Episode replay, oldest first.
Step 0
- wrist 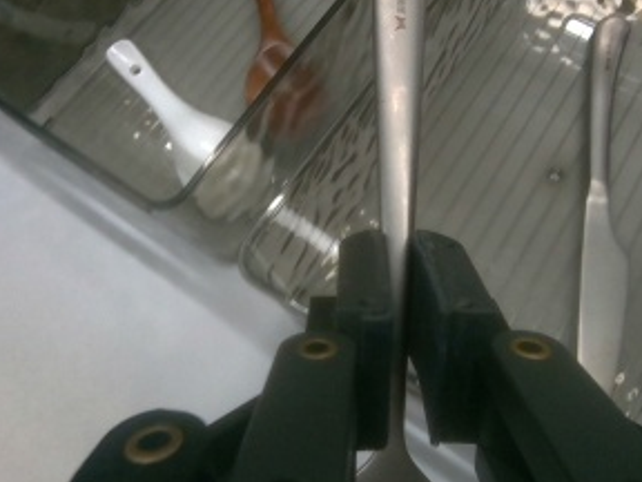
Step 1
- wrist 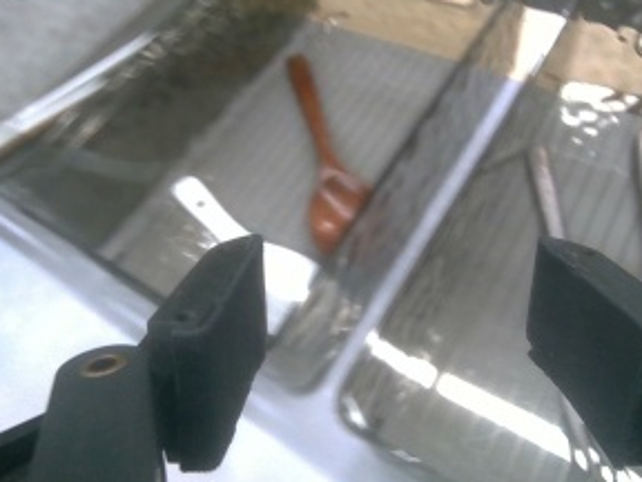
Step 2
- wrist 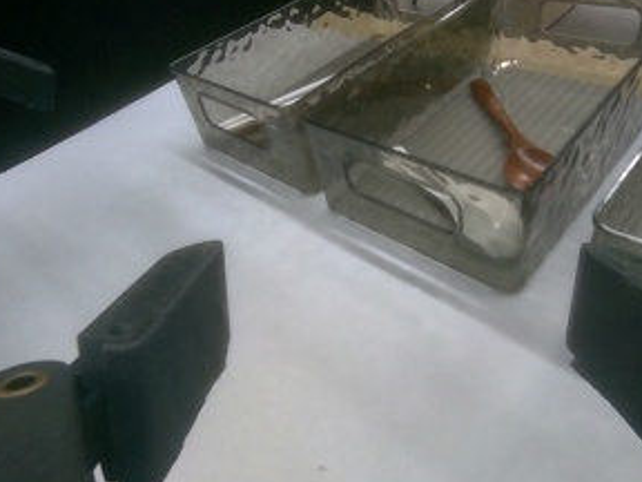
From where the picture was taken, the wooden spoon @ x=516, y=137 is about three hundred forty-three millimetres away.
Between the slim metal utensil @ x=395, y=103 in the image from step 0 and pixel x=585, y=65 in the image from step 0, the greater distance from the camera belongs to pixel x=585, y=65 in the image from step 0.
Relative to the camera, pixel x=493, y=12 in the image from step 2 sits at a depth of four hundred twenty-one millimetres.
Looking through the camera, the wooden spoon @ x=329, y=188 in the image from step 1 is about two hundred seventy-three millimetres away.
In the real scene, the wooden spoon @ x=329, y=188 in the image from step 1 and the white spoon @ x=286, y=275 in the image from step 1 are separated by fifty-six millimetres, point to point.
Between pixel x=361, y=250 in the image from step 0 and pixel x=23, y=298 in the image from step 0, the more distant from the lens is pixel x=23, y=298 in the image from step 0.
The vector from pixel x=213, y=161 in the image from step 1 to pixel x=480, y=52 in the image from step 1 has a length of one hundred seventy-nine millimetres.
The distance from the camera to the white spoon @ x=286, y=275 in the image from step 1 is two hundred fifty-two millimetres.
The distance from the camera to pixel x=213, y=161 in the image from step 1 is three hundred twenty-three millimetres.
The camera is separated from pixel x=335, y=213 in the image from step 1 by two hundred sixty-three millimetres.
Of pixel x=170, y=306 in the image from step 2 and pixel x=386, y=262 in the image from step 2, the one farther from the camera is pixel x=386, y=262 in the image from step 2.
